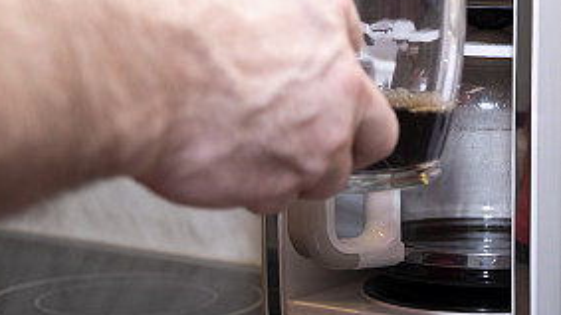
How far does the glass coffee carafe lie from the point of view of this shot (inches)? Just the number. 46.7
